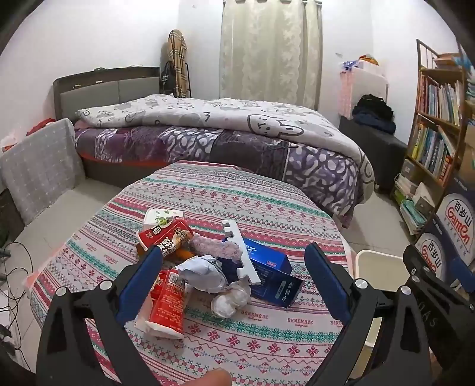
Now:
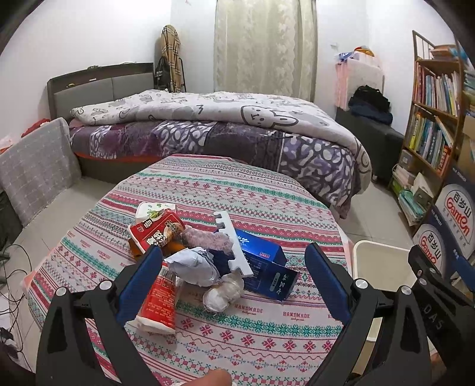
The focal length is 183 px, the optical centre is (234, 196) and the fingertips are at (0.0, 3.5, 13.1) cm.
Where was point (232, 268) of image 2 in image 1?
[240, 276]
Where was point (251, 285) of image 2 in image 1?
[257, 292]
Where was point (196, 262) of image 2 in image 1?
[207, 270]
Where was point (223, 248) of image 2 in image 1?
[233, 256]
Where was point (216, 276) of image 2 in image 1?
[224, 284]
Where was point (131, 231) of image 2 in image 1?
[140, 237]
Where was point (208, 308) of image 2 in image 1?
[216, 314]
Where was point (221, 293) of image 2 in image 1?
[229, 300]
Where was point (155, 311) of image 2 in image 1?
[164, 316]
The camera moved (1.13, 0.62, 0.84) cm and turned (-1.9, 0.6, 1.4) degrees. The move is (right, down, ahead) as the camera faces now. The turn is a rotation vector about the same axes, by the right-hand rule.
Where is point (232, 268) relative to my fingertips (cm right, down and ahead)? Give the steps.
In image 1: (240, 276)
Lens distortion: small
Without the rotation = (240, 276) rotated by (1.9, -0.6, -1.4) degrees = (240, 269)
Shift in x = 240 - 232 = 8 px, too small to triangulate
Depth ≈ 22.2 cm
Right of the camera ≈ -0.2 cm
Down from the camera ≈ 9.2 cm
Offset = (right, down, depth) - fingertips = (-0.2, 9.2, 22.2) - (0.0, 3.5, 13.1) = (-0.2, 5.7, 9.1) cm
Between the fingers? no
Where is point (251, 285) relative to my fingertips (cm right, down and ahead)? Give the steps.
In image 1: (257, 292)
Lens distortion: too large to triangulate
Depth ≈ 24.7 cm
Right of the camera ≈ 2.6 cm
Down from the camera ≈ 13.0 cm
Offset = (right, down, depth) - fingertips = (2.6, 13.0, 24.7) - (0.0, 3.5, 13.1) = (2.6, 9.5, 11.6) cm
Between the fingers? no
